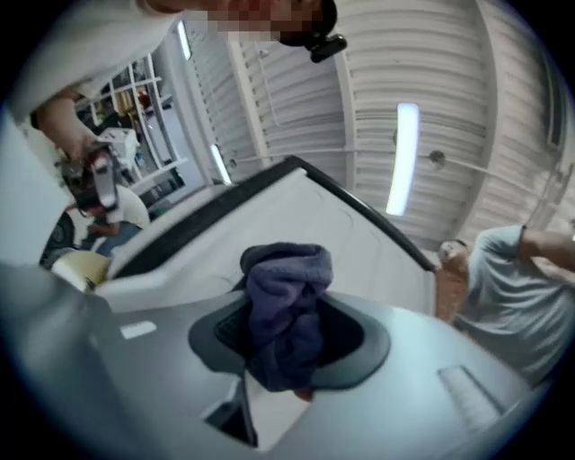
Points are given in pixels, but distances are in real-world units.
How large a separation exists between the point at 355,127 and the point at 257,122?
1549 millimetres

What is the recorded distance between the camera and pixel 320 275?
0.09m

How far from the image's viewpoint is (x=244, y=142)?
7.755 feet

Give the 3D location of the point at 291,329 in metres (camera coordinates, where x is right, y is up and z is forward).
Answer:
(0.002, -0.076, 0.084)

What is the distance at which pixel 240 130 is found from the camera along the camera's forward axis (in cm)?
223.3

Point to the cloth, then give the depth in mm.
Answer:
(285, 311), 84 mm

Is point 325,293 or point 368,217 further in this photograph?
point 368,217

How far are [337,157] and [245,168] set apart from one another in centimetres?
194.4

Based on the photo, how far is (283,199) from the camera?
0.18 m

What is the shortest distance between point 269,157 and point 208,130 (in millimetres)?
1814

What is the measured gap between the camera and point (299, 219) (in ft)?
0.55

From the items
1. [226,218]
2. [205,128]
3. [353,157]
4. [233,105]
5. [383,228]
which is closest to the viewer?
[226,218]

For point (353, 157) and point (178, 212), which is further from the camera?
point (353, 157)

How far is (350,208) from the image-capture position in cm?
20.0

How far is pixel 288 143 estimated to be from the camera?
6.458ft

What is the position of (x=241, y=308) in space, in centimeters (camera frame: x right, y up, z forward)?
(-3.1, -5.5, 7.7)

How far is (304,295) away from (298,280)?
0.01 metres

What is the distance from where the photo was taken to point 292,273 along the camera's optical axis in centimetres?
8.2
